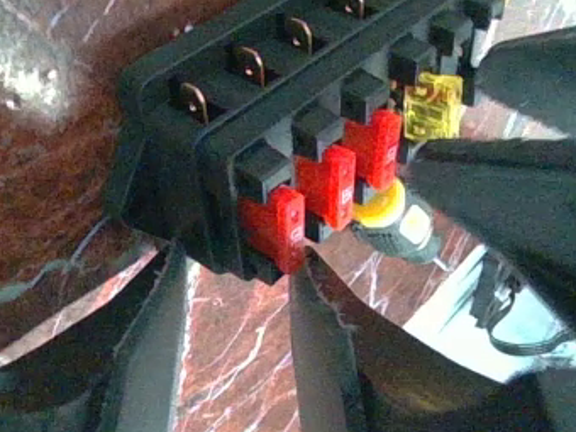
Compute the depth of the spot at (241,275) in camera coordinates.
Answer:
approx. 5.5 in
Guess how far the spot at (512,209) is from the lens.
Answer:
approx. 5.1 in
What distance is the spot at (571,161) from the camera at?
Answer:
approx. 4.6 in
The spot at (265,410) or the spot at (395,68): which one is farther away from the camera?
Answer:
the spot at (265,410)
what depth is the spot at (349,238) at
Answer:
approx. 9.4 in
